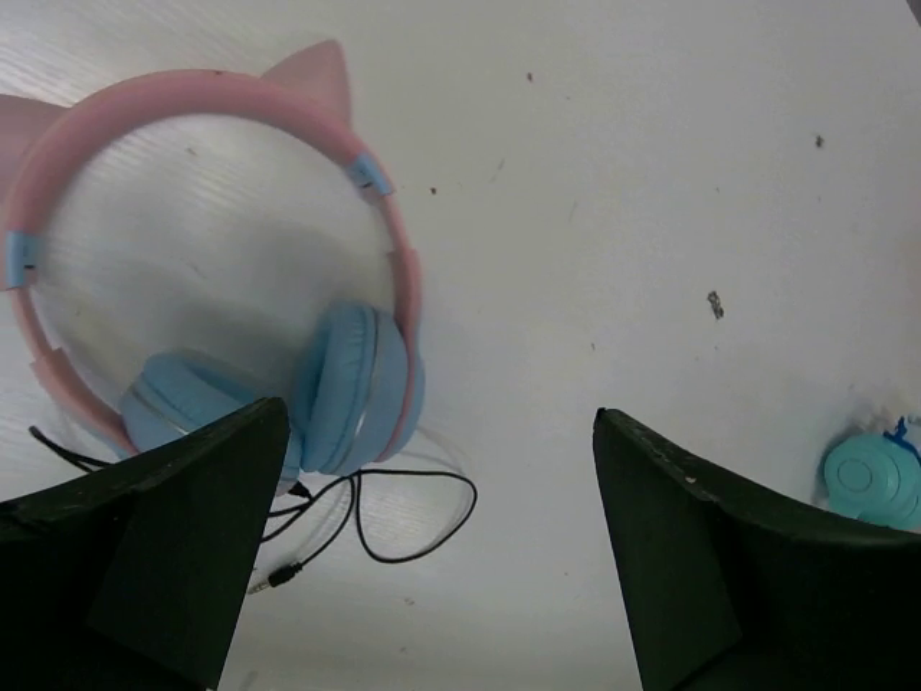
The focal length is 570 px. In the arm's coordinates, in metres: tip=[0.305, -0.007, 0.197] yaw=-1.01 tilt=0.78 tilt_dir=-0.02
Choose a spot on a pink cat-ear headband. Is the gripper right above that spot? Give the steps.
Pink cat-ear headband: pixel (49, 140)
Going straight down, the gripper lands at: (287, 305)
Error right in the picture ≈ -0.093 m
Error up in the picture ≈ 0.077 m
Picture right, in the arm's axes = (cos(yaw), sin(yaw)) = (cos(-1.01), sin(-1.01)) = (0.532, -0.847)
Picture up, in the arm's axes = (-sin(yaw), cos(yaw)) = (0.847, 0.532)
Move = error right × picture right + error up × picture up = -0.093 × (0.532, -0.847) + 0.077 × (0.847, 0.532) = (0.016, 0.120) m
Goal = tip + move = (0.305, -0.007) + (0.016, 0.120) = (0.321, 0.113) m
Length of the move = √(0.016² + 0.120²) = 0.121 m
Lined up (within 0.02 m)? 0.121 ≥ 0.02, so no
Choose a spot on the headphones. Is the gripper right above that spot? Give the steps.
Headphones: pixel (360, 380)
Going straight down, the gripper lands at: (287, 305)
Error right in the picture ≈ 0.018 m
Error up in the picture ≈ -0.026 m
Picture right, in the arm's axes = (cos(yaw), sin(yaw)) = (cos(-1.01), sin(-1.01)) = (0.532, -0.847)
Picture up, in the arm's axes = (-sin(yaw), cos(yaw)) = (0.847, 0.532)
Move = error right × picture right + error up × picture up = 0.018 × (0.532, -0.847) + (-0.026) × (0.847, 0.532) = (-0.012, -0.029) m
Goal = tip + move = (0.305, -0.007) + (-0.012, -0.029) = (0.293, -0.036) m
Length of the move = √((-0.012)² + (-0.029)²) = 0.031 m
Lined up (within 0.02 m)? 0.031 ≥ 0.02, so no
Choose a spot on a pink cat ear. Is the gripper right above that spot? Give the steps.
Pink cat ear: pixel (314, 71)
Going straight down, the gripper lands at: (287, 305)
Error right in the picture ≈ 0.020 m
Error up in the picture ≈ 0.118 m
Picture right, in the arm's axes = (cos(yaw), sin(yaw)) = (cos(-1.01), sin(-1.01)) = (0.532, -0.847)
Picture up, in the arm's axes = (-sin(yaw), cos(yaw)) = (0.847, 0.532)
Move = error right × picture right + error up × picture up = 0.020 × (0.532, -0.847) + 0.118 × (0.847, 0.532) = (0.111, 0.046) m
Goal = tip + move = (0.305, -0.007) + (0.111, 0.046) = (0.416, 0.039) m
Length of the move = √(0.111² + 0.046²) = 0.120 m
Lined up (within 0.02 m)? 0.120 ≥ 0.02, so no
